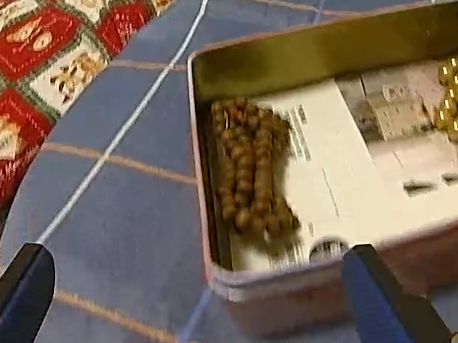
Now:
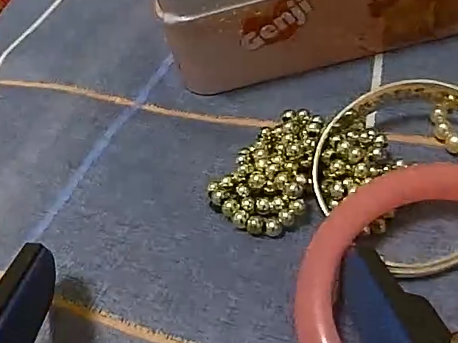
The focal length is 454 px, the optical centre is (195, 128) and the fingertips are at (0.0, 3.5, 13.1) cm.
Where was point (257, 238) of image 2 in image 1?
out of view
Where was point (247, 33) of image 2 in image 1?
[298, 299]
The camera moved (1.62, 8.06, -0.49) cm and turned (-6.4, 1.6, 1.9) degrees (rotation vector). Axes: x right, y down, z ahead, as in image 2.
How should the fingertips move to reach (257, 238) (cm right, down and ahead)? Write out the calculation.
Match in image 1: out of view, so can't triangulate
Depth by eye ≈ 13.2 cm
Right of the camera = (x − centre x) × depth ÷ focal length = (257 − 195) × 13.2 ÷ 454 = 1.8 cm
Down from the camera = (y − centre y) × depth ÷ focal length = (238 − 128) × 13.2 ÷ 454 = 3.2 cm
Offset = (right, down, depth) − fingertips = (1.8, 3.2, 13.2) − (0.0, 3.5, 13.1) = (1.8, -0.3, 0.1) cm
Between the fingers? yes
